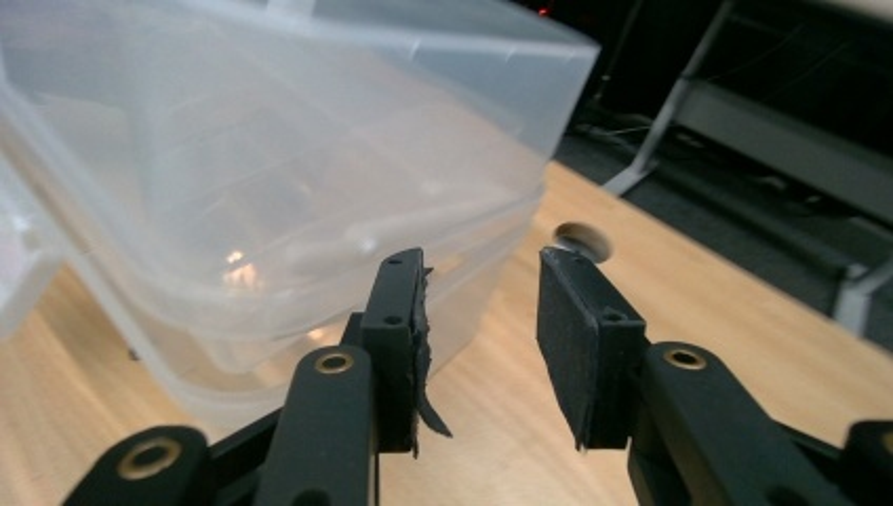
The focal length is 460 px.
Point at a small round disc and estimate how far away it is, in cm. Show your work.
Position in the image: (584, 241)
Edge pixels: (558, 228), (611, 253)
Apparent span = √((611 − 558)² + (253 − 228)²) = 59 px
Physical span ≈ 4.9 cm
Distance = focal length × physical span ÷ apparent span = 460 × 4.9 ÷ 59 = 38.2 cm
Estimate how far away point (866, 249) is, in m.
1.58
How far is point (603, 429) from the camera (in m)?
0.08
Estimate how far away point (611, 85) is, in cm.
193.1
